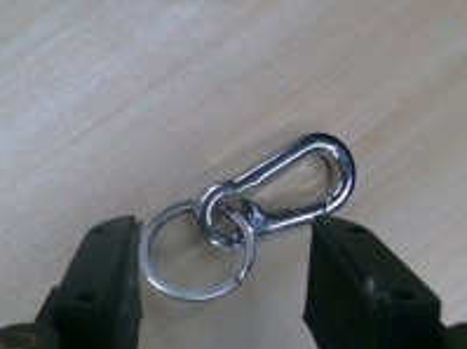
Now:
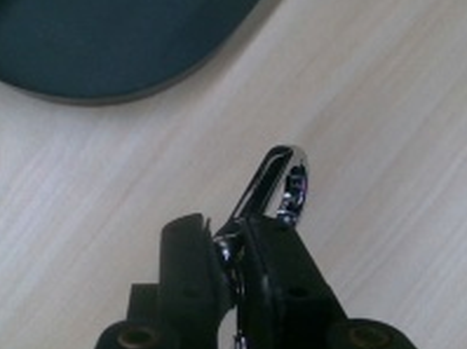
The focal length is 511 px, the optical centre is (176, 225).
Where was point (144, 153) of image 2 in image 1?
[203, 31]
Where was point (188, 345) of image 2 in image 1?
on the gripper
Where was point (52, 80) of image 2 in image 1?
out of view
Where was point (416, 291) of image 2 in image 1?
out of view
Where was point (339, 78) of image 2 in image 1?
out of view
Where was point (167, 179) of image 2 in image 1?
[226, 81]
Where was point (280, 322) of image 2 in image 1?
on the gripper
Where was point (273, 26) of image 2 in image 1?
out of view
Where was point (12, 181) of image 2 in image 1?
out of view
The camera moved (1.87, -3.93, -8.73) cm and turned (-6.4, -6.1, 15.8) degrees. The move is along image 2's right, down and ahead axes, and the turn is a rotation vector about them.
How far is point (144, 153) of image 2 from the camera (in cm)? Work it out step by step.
Match in image 1: (203, 31)
Lens distortion: small
Without the rotation = (203, 31) rotated by (6.4, 6.1, -15.8) degrees = (195, -46)
Shift in y = -46 − 153 = -199 px
Pixels from centre = -46 − 225 = -271 px
Depth = (focal length × move down − pixels from centre × move ahead) / shift = (511 × (-3.93) − (-271) × (-8.73)) / (-199) = (-2008.23 − 2365.83) / (-199) = -4374.06 / (-199) = 22.0 cm
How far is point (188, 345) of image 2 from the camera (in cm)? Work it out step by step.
Match in image 1: it moves with the camera, so can't triangulate
Estimated depth ≈ 7.8 cm
